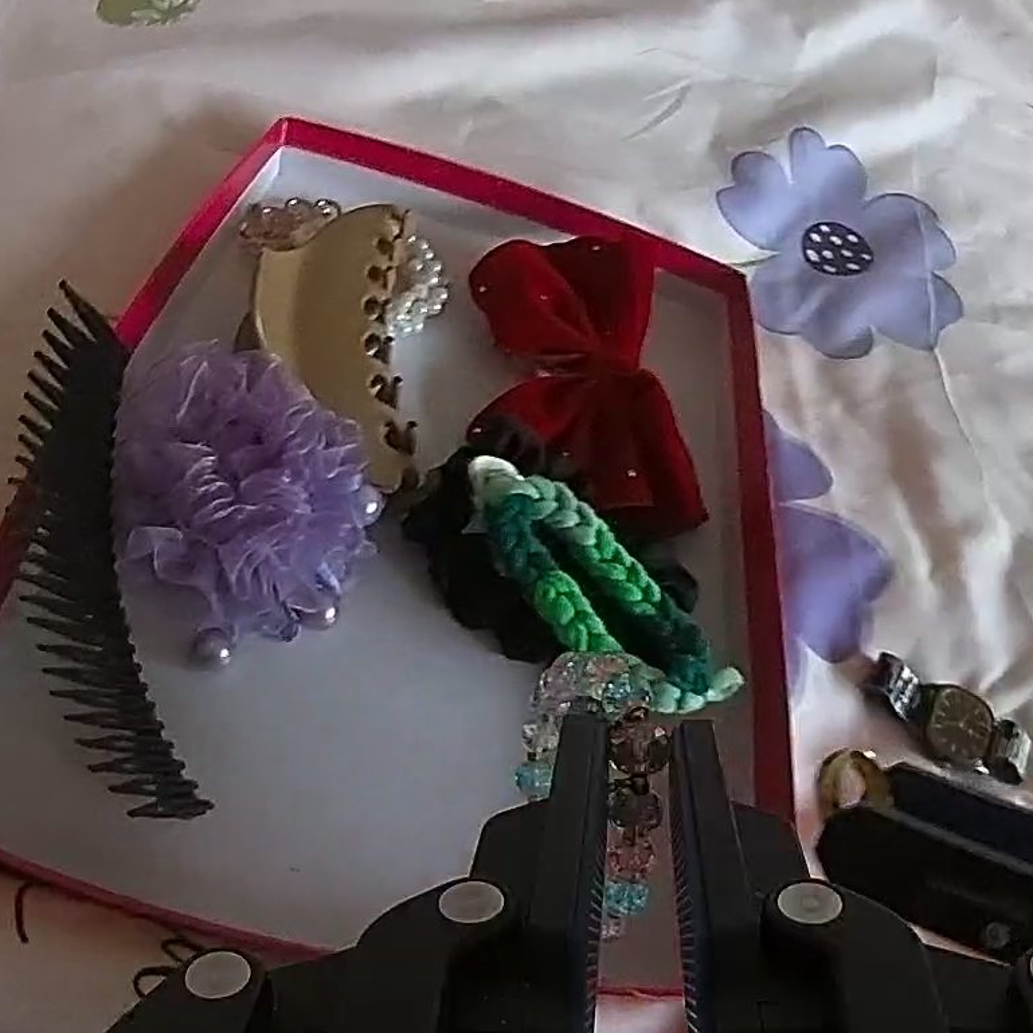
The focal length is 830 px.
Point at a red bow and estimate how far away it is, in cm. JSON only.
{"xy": [563, 305], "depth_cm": 29.2}
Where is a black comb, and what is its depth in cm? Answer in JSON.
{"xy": [70, 409], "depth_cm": 17.8}
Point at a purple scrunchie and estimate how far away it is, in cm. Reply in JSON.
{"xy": [235, 476], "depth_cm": 19.4}
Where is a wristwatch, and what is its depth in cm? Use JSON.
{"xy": [958, 730], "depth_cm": 28.3}
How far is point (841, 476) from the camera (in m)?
0.35
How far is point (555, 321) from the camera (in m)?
0.28
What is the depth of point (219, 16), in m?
0.31
